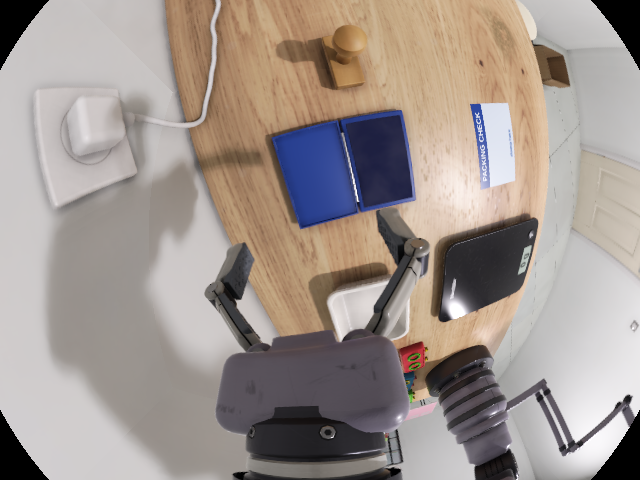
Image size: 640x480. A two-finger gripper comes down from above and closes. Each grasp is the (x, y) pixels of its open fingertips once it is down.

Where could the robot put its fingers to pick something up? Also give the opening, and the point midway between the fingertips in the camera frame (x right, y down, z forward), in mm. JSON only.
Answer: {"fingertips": [[320, 43], [373, 58]], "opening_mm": 49, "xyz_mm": [24, -169, 141]}

